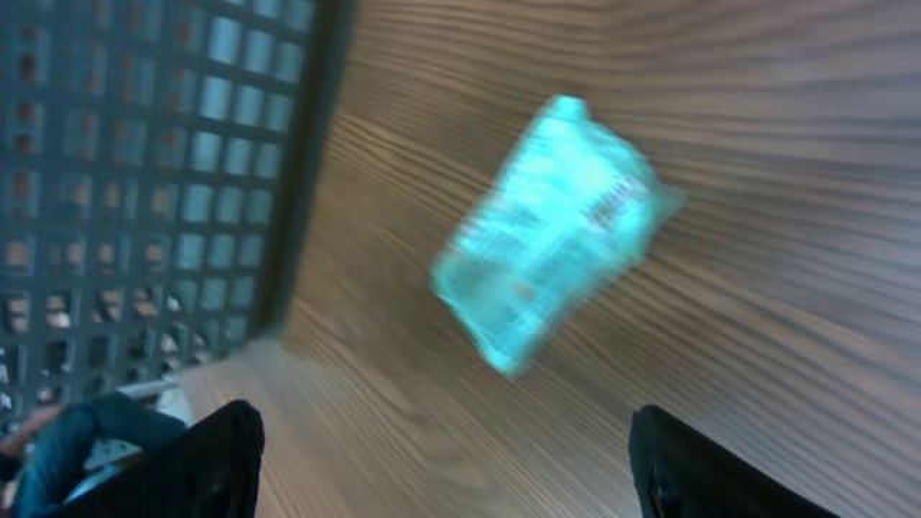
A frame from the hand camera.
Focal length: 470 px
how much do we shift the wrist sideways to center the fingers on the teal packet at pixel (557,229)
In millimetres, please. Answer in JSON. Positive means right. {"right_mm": 47}
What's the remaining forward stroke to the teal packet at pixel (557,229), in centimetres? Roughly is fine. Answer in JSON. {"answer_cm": 13}
